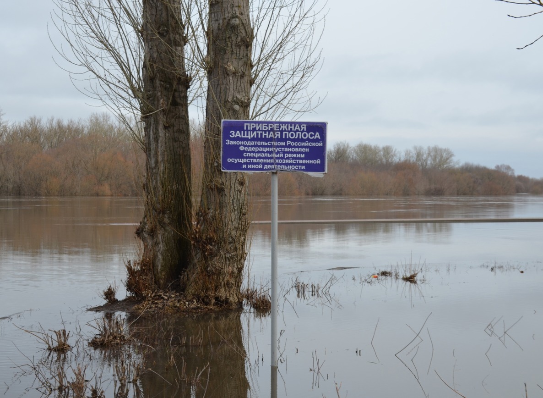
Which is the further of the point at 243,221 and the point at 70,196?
the point at 70,196

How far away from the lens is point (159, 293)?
816 cm

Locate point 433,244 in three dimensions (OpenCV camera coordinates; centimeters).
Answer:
(504, 142, 1666)

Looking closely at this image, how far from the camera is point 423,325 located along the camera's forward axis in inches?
278

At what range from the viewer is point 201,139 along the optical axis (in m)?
9.01

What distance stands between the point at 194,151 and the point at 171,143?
74 centimetres

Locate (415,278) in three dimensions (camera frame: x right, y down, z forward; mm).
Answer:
(2812, 1551, 10445)

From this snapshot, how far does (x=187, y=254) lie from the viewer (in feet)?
29.1

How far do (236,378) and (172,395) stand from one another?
70cm

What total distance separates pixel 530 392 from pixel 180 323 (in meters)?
4.27

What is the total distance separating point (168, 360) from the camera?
5602 mm

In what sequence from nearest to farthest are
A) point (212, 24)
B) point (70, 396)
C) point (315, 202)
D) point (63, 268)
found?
point (70, 396), point (212, 24), point (63, 268), point (315, 202)

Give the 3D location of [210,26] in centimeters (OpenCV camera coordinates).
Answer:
(-90, -255, 792)

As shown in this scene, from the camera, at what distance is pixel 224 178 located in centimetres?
798

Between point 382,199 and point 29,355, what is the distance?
57.4m

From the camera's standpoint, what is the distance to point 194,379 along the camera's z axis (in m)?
4.99

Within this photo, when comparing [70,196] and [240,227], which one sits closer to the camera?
[240,227]

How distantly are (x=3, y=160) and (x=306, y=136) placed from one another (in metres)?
70.8

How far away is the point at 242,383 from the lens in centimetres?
507

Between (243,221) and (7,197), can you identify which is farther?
(7,197)

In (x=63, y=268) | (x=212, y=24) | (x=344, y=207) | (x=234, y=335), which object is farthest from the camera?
(x=344, y=207)

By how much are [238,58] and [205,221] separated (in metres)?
2.49

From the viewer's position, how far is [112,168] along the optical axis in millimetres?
68500
